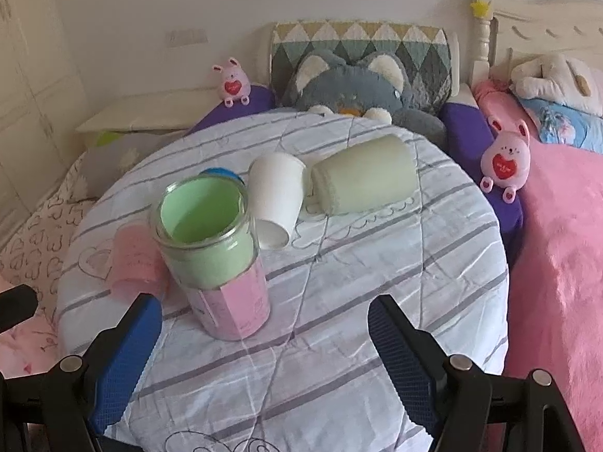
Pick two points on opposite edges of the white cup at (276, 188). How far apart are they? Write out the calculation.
Real span ≈ 10.4 cm
Endpoints: (276, 152), (276, 247)
Apparent span = 247 − 152 = 95 px
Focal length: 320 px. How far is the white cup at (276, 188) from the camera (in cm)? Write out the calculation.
Depth = focal length × real span ÷ apparent span = 320 × 10.4 ÷ 95 = 35.0 cm
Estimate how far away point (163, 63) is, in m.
1.529
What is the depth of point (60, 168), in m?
1.778
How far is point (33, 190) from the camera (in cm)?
160.3
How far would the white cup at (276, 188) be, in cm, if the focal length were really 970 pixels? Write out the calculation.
Depth = focal length × real span ÷ apparent span = 970 × 10.4 ÷ 95 = 106.2 cm
